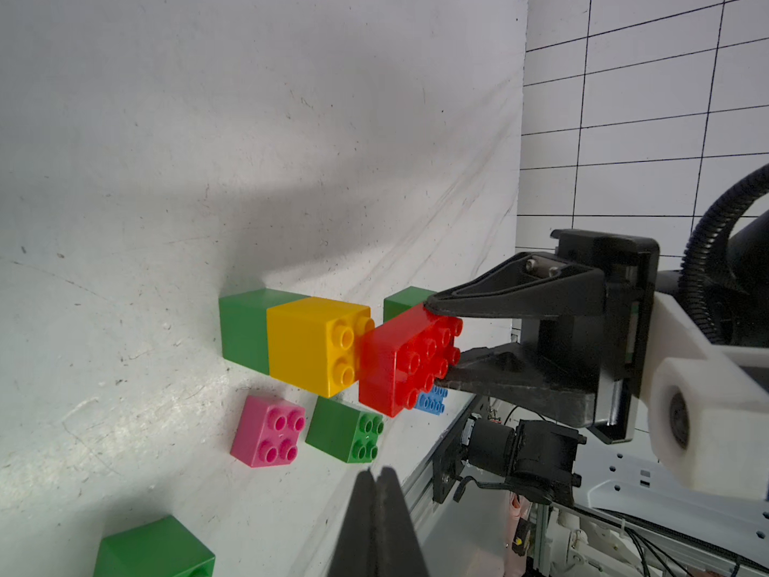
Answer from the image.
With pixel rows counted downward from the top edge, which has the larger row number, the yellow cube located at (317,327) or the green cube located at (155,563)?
the green cube
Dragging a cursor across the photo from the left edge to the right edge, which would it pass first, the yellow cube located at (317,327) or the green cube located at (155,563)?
the green cube
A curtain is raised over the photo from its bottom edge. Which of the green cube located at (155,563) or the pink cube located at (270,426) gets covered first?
the green cube
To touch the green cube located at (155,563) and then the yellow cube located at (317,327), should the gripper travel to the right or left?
right
